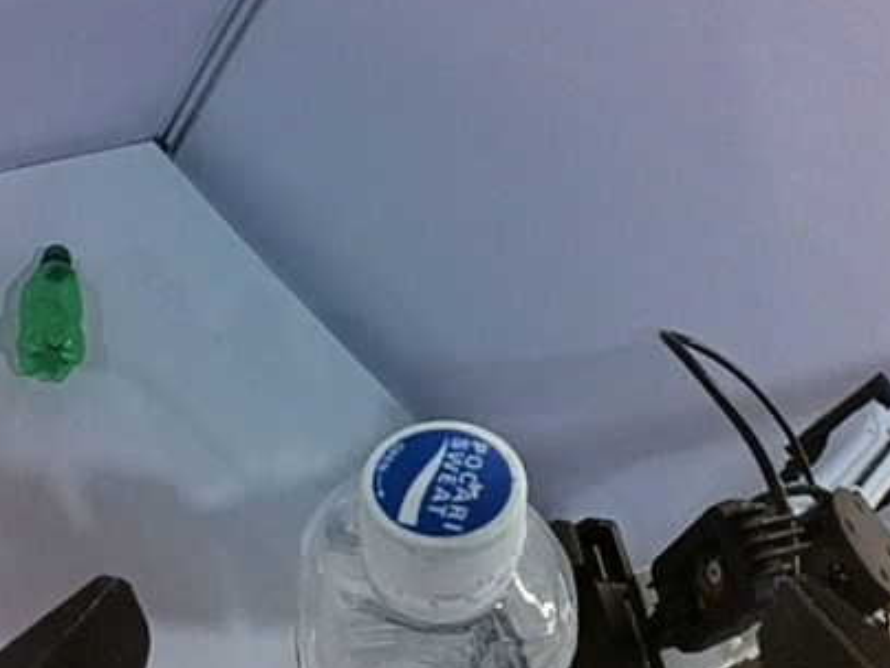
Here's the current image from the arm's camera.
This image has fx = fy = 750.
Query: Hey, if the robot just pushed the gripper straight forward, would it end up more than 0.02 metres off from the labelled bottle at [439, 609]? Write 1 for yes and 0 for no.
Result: 1
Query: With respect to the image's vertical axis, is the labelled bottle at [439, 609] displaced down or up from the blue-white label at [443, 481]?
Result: down
